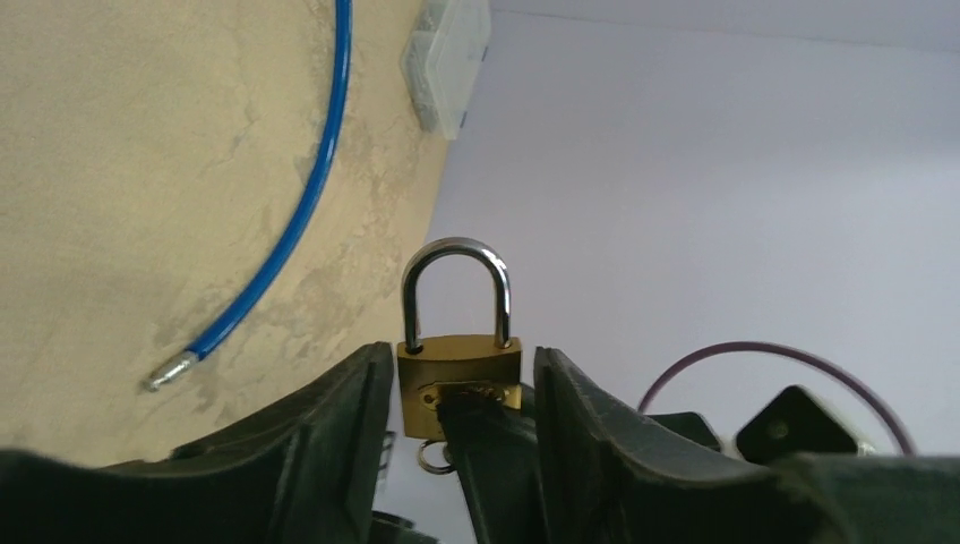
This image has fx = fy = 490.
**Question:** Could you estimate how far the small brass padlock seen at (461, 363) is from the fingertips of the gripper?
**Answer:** 1.0cm

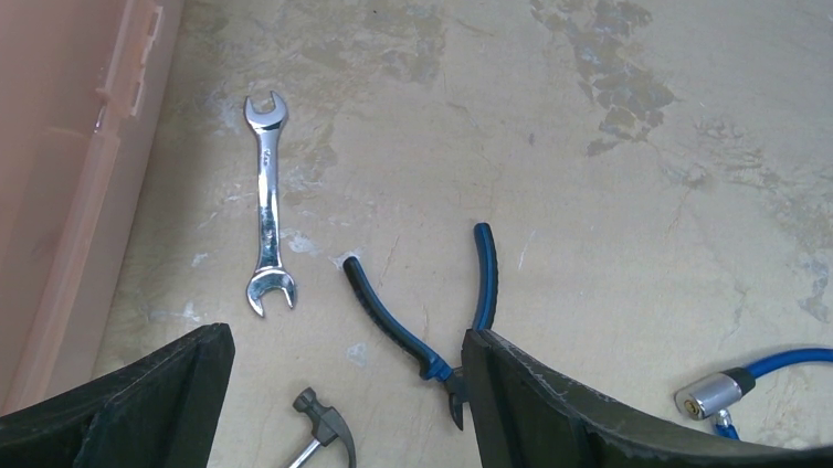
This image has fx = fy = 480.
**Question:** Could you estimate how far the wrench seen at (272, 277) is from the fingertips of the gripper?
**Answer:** 20.8cm

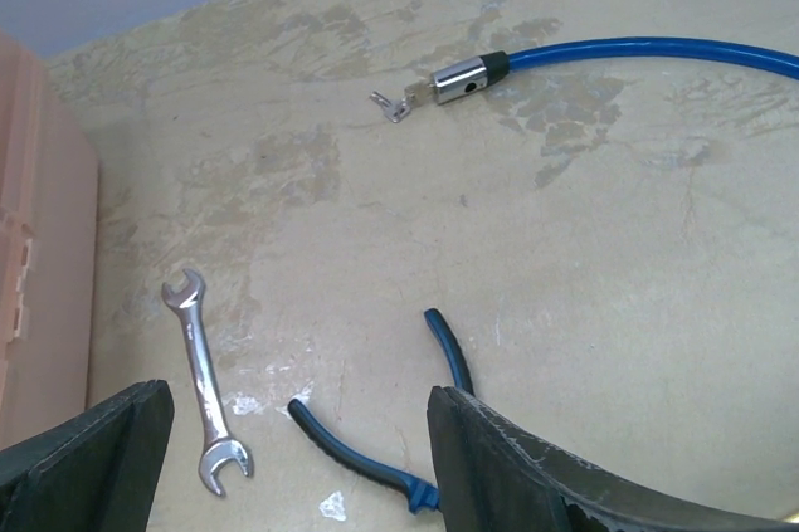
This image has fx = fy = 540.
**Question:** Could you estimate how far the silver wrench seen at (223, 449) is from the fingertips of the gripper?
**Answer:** 22.9cm

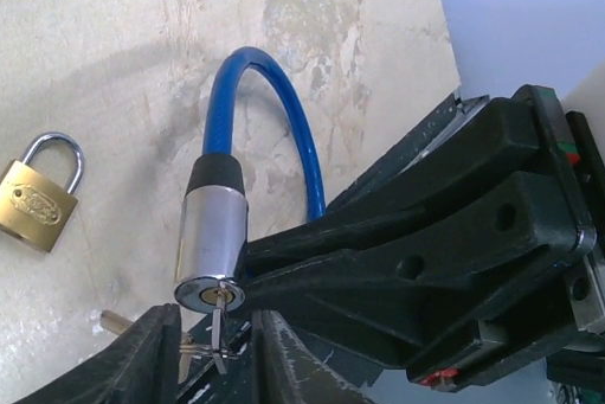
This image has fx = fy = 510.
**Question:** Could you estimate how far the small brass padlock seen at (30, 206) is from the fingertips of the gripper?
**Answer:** 13.6cm

